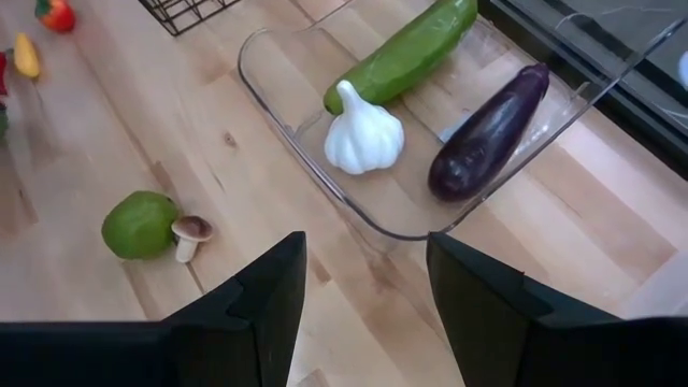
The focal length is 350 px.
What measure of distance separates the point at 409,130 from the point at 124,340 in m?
0.290

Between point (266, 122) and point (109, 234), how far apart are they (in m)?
0.153

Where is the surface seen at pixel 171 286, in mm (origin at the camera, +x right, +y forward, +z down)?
(-133, 269, 73)

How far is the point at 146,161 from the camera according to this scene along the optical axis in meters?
0.310

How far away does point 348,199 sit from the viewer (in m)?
0.285

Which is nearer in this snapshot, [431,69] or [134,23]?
[431,69]

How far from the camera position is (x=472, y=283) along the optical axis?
0.082 meters

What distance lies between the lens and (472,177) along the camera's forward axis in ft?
0.813

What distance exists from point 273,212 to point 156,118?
0.496 feet

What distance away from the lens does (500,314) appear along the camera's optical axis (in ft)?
0.234

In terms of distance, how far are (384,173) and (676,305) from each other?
0.227 meters

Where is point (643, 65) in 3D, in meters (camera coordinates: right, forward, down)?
(0.253, 0.290, -0.107)

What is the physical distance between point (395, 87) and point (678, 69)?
9.33 inches

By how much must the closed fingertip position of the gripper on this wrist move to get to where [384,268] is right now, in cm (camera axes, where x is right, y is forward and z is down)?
(2.1, 15.6, 3.9)

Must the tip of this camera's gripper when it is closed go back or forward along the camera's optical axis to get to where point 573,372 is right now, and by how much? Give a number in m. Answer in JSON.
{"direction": "back", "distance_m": 0.057}

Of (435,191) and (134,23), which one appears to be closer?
(435,191)

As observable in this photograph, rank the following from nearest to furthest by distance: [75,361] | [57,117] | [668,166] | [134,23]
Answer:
[75,361]
[668,166]
[57,117]
[134,23]

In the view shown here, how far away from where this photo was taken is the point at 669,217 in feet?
0.870

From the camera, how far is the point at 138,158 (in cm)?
31.2

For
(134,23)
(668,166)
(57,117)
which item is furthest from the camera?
(134,23)

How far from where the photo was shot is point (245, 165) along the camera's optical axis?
303mm

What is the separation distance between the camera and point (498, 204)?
0.277 metres

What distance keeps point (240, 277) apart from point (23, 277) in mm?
315

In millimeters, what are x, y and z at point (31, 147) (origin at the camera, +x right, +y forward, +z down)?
(-291, 322, -42)

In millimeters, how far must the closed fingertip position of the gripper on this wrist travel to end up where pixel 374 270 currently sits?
161

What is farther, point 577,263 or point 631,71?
point 631,71

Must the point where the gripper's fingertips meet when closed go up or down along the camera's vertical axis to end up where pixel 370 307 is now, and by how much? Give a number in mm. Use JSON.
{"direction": "down", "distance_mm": 66}
